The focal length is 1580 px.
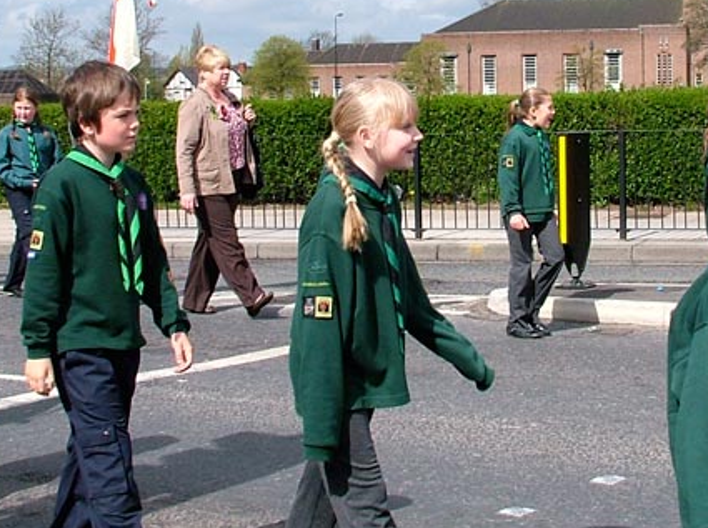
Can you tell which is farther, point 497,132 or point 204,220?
point 497,132

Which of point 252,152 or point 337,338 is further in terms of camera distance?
point 252,152

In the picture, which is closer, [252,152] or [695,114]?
[252,152]

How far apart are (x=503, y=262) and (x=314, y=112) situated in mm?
8072

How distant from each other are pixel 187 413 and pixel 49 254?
358 cm

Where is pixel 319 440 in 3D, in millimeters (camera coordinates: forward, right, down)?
(4370, -94, 482)

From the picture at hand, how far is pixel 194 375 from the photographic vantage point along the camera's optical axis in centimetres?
958

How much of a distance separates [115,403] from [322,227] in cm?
101

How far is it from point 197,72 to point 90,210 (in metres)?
6.74

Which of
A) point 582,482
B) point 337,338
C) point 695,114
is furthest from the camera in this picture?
point 695,114

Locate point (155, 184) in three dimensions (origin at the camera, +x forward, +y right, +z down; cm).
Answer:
(2621, -325, -133)

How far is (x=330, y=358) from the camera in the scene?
172 inches

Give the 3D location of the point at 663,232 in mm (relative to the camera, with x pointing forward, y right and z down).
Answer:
(18226, 3616, -365)

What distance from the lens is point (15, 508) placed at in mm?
6583

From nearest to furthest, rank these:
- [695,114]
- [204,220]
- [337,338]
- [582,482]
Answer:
[337,338] → [582,482] → [204,220] → [695,114]

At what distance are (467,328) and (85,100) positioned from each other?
21.3ft

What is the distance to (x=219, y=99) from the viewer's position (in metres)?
11.7

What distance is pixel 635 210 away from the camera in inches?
781

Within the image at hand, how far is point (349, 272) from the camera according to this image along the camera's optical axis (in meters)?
4.45

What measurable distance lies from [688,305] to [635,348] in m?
7.07

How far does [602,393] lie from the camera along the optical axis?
860 cm

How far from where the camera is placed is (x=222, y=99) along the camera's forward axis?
11.8 m

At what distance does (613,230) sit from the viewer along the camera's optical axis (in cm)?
1858
